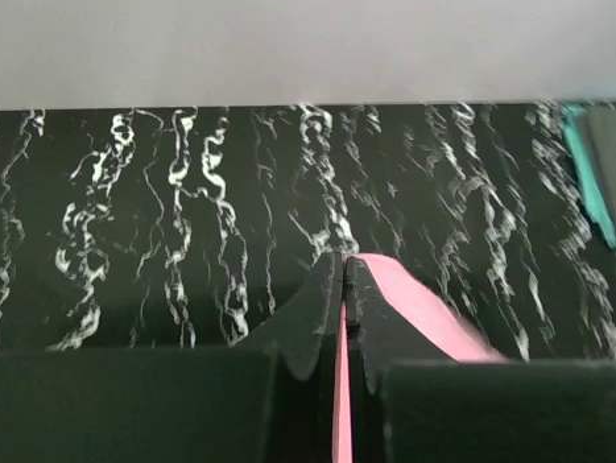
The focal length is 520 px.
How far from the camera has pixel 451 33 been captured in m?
0.575

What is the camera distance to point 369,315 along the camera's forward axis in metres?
0.098

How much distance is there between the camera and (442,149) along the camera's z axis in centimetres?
68.1

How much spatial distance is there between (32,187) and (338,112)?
1.227 feet

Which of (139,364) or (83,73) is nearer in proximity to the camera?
(139,364)

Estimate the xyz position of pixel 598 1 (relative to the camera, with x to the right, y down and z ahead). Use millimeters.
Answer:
(331, -262, 545)

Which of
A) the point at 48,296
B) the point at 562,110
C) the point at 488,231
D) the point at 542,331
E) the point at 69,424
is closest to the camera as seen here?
the point at 69,424

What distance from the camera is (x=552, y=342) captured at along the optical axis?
59.6 cm

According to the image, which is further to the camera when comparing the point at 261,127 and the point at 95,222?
the point at 261,127

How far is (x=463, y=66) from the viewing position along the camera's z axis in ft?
2.094

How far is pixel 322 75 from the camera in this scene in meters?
0.628

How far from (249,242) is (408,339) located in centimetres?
51.9

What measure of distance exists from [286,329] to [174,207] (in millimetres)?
533

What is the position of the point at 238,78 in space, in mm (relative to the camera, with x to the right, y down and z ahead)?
(-83, -183, 615)

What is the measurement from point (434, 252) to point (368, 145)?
0.164m

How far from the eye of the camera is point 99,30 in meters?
0.523

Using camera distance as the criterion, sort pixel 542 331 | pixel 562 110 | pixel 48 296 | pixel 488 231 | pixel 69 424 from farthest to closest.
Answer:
pixel 562 110
pixel 488 231
pixel 542 331
pixel 48 296
pixel 69 424

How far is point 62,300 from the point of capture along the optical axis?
1.812ft

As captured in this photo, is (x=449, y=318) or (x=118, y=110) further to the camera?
(x=118, y=110)

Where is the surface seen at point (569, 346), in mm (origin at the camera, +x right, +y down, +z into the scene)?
(313, 138, 596)

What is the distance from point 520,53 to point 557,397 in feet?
2.247

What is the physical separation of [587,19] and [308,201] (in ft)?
1.314

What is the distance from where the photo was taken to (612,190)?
65.9 cm
